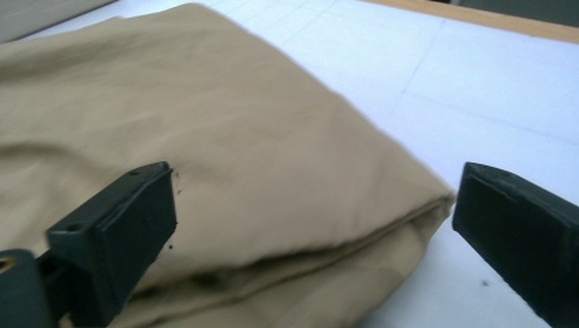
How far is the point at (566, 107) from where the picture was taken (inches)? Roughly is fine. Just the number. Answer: 8
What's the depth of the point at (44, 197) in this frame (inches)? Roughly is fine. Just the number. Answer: 6
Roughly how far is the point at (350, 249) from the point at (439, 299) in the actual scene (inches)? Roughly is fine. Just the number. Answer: 2
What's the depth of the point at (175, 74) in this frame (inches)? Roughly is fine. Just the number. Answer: 9
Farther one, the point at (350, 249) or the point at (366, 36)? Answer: point at (366, 36)
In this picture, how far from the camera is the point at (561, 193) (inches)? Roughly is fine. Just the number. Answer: 7
